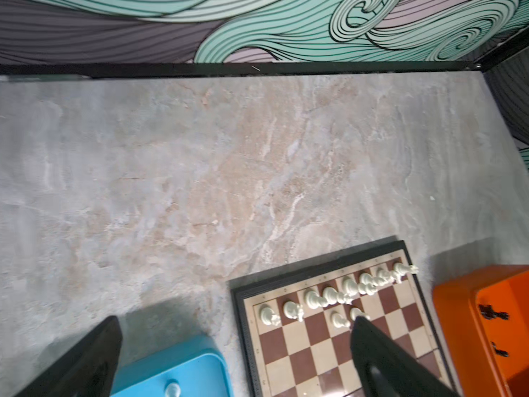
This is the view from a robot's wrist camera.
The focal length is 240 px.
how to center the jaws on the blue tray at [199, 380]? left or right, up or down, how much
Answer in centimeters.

left: 4.0 centimeters, down: 21.5 centimeters

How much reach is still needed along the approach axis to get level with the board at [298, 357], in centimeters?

11.4 centimeters

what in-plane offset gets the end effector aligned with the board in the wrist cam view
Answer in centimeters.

right: 7.9 centimeters, down: 21.5 centimeters

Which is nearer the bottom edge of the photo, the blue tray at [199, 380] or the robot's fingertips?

the blue tray at [199, 380]

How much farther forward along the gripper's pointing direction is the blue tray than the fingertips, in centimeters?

9.2 centimeters

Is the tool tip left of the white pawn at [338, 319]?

yes

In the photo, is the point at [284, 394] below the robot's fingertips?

yes

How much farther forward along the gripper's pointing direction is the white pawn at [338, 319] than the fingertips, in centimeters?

14.6 centimeters

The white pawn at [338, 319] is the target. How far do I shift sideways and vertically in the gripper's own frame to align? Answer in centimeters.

right: 13.7 centimeters, down: 19.3 centimeters

